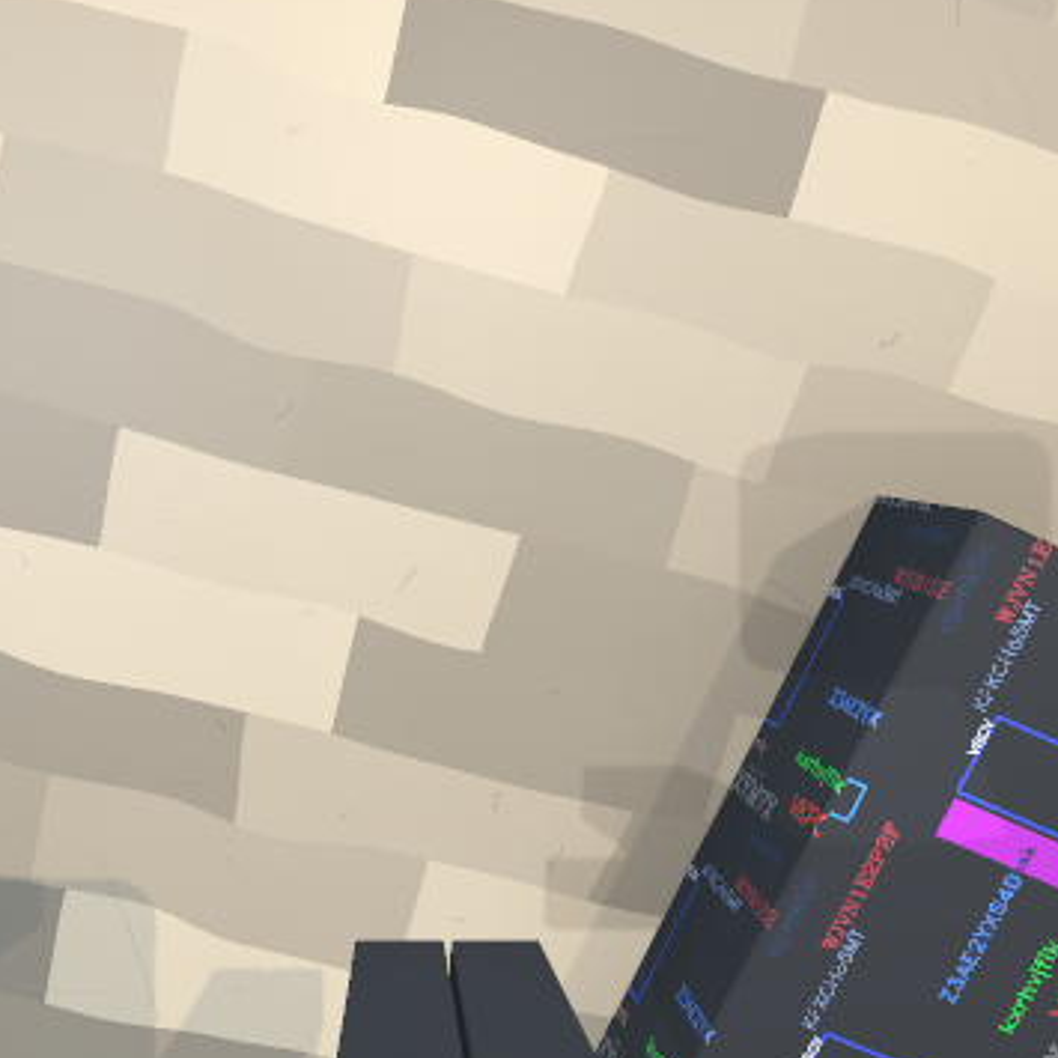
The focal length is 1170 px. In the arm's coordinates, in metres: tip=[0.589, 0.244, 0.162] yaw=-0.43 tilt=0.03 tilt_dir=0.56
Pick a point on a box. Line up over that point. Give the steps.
Box: pixel (996, 952)
Spot straight below the gripper: (386, 682)
Error right in the image: about 0.119 m
Error up in the image: about -0.044 m
Image right, in the arm's axes = (cos(yaw), sin(yaw)) = (cos(-0.43), sin(-0.43)) = (0.909, -0.417)
Image up, in the arm's axes = (-sin(yaw), cos(yaw)) = (0.417, 0.909)
Move = error right * image right + error up * image up = 0.119 * (0.909, -0.417) + (-0.044) * (0.417, 0.909) = (0.090, -0.090) m
New position = tip + move = (0.589, 0.244) + (0.090, -0.090) = (0.679, 0.154) m
Length of the move = sqrt(0.090^2 + (-0.090)^2) = 0.127 m
Lined up already (within 0.02 m)? 0.127 >= 0.02, so no
